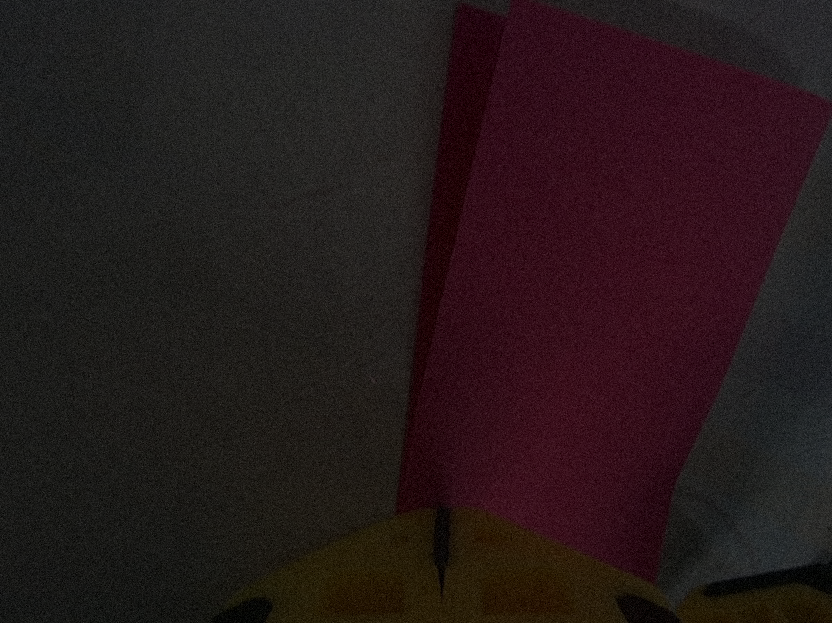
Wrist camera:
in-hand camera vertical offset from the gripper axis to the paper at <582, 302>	4 cm up.
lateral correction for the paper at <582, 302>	Right.
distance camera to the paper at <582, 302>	9 cm.
